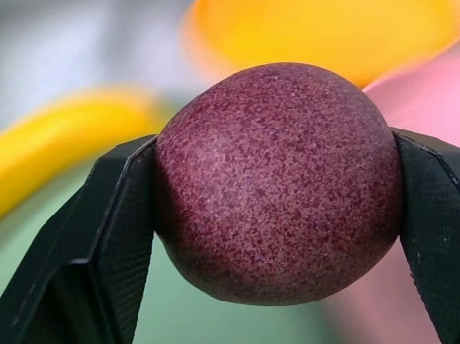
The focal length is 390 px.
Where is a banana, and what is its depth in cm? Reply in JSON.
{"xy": [80, 127], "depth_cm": 22.0}
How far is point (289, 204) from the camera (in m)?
0.076
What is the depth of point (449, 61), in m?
0.216
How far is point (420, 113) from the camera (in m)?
0.211
